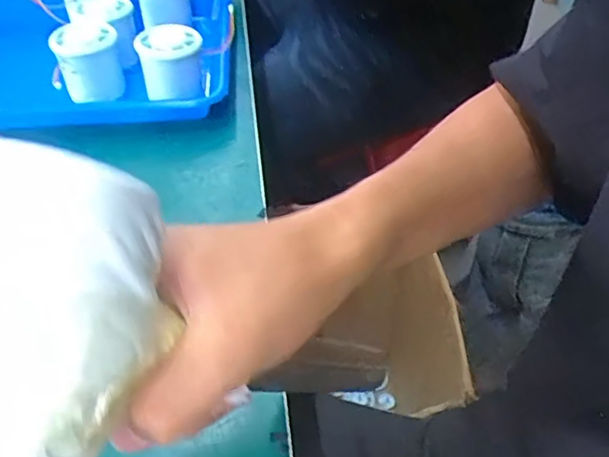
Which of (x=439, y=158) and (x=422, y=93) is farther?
(x=422, y=93)

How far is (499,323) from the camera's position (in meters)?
0.941

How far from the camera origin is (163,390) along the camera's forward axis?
0.618ft

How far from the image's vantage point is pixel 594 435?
29.8cm

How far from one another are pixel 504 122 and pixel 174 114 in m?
0.282

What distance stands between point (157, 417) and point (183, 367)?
0.056 feet

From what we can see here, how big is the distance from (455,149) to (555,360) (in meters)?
0.124

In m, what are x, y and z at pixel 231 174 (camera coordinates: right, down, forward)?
(-0.057, -0.042, 0.471)

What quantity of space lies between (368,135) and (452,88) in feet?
0.567

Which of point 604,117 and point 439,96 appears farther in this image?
point 439,96

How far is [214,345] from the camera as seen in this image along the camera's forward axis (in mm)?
196

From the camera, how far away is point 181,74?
0.531 meters

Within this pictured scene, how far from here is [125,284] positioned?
0.537 ft

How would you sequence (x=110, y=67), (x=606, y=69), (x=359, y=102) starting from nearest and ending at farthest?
1. (x=606, y=69)
2. (x=110, y=67)
3. (x=359, y=102)

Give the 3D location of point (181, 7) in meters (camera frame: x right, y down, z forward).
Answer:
(-0.135, -0.244, 0.657)

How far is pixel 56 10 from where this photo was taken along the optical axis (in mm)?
633

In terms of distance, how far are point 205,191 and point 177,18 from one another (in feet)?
1.027

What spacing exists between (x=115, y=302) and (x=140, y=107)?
36.9cm

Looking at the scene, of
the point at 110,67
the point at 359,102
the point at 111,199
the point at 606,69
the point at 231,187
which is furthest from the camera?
the point at 359,102

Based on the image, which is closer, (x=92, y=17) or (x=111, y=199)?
(x=111, y=199)

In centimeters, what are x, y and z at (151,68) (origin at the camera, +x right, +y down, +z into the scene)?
(-13.1, -13.7, 51.2)

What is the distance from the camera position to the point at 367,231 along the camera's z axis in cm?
25.1

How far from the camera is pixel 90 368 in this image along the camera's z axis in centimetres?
15.8
